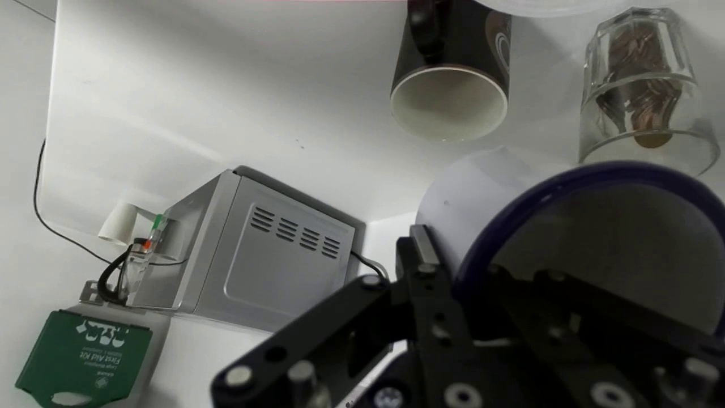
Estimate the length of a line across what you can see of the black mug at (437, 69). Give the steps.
True size ≈ 7.8 cm
Edge pixels: (396, 68), (508, 72)
Size in the image = √((508 - 396)² + (72 - 68)²) = 112 px
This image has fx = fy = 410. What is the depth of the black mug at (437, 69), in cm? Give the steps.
Depth = focal length × true size / size in the image = 410 × 7.8 / 112 = 28.6 cm
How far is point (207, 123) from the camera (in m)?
0.561
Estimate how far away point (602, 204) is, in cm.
16.5
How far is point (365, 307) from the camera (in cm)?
10.8
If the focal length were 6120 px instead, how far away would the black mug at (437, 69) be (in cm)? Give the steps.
Depth = focal length × true size / size in the image = 6120 × 7.8 / 112 = 426.2 cm
